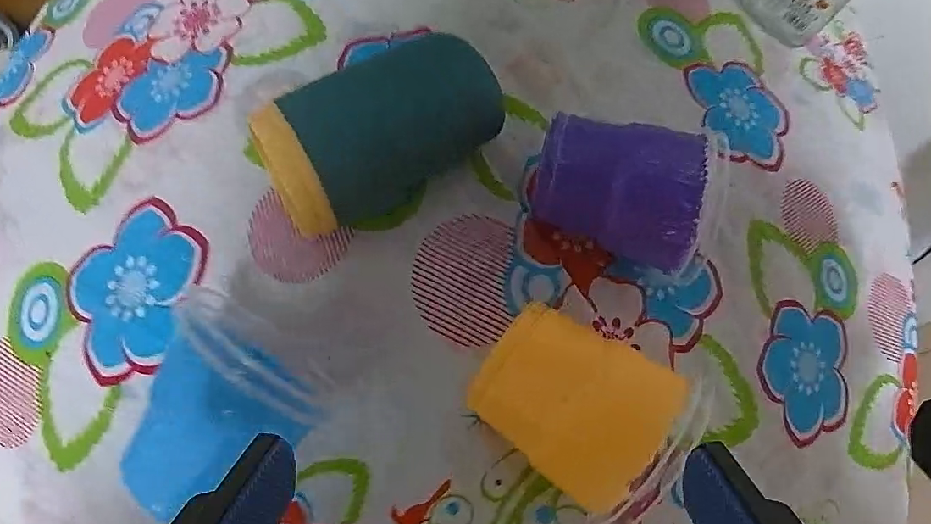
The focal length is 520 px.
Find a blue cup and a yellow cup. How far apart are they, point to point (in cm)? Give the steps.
Blue cup: pixel (210, 417), depth ≈ 15.8 cm
Yellow cup: pixel (577, 404), depth ≈ 19.4 cm
Offset in the image plane ≈ 12.9 cm
Depth offset = 19.4 - 15.8 = 3.6 cm
Straight-line distance = sqrt(offset in the image plane^2 + depth offset^2) = sqrt(12.9^2 + 3.6^2) = 13.4 cm
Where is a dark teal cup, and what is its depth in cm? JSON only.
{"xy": [388, 129], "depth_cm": 21.2}
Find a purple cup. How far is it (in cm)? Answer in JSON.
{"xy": [619, 192], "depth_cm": 21.3}
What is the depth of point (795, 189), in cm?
29.9
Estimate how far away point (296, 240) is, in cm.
24.3
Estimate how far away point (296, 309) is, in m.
0.235
